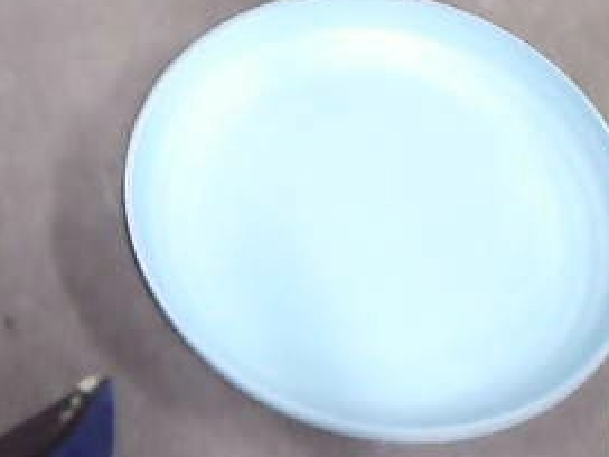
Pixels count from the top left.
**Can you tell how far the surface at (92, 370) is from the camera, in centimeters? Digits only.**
36.4

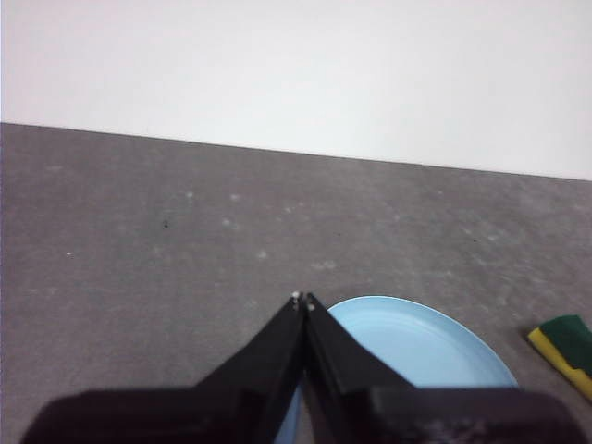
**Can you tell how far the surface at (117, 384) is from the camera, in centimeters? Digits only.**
33.4

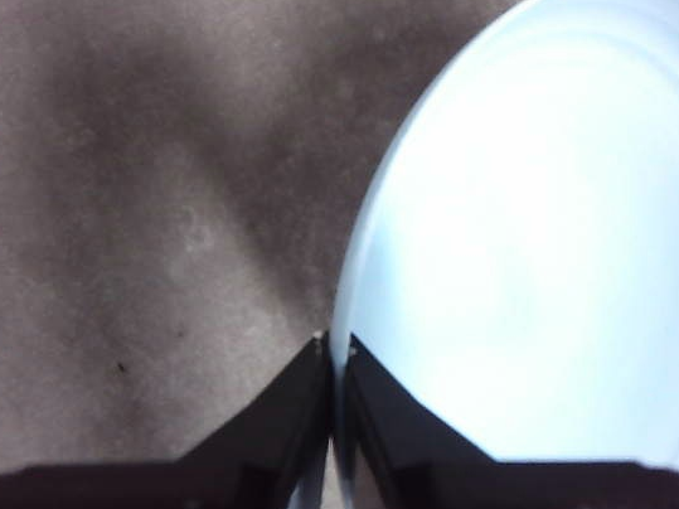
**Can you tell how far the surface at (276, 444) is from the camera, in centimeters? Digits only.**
8.4

